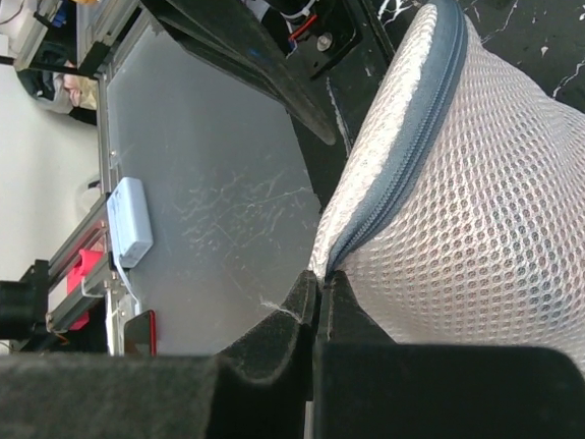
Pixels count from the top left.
Pixel (163, 172) sits 67.5 cm from the camera.
Pixel (514, 272) appears at a camera distance of 12.8 cm.
In this image, the depth of pixel (392, 319) is roughly 14.6 cm.
